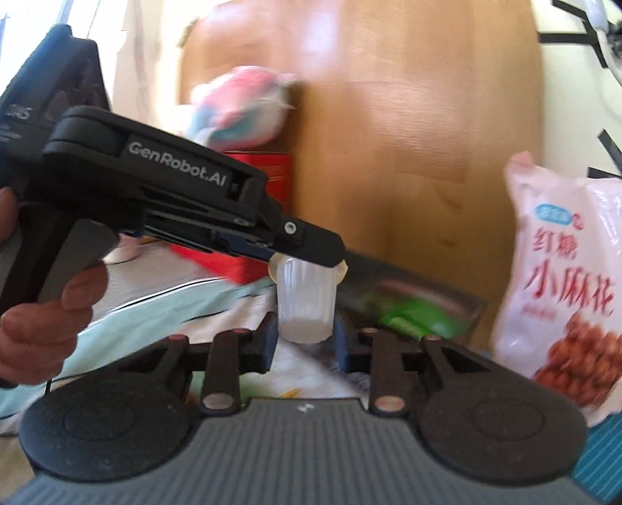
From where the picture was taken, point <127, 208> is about 107 mm away.
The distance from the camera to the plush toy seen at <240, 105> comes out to 337 mm.
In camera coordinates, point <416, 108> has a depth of 302 mm.
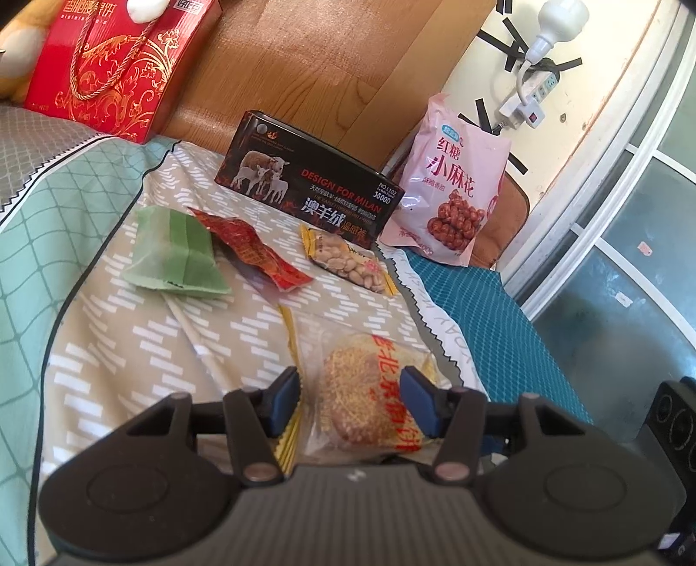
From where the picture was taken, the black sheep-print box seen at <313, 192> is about 336 mm away.
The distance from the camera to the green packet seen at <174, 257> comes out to 150 mm.
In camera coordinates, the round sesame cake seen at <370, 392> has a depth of 143 mm.
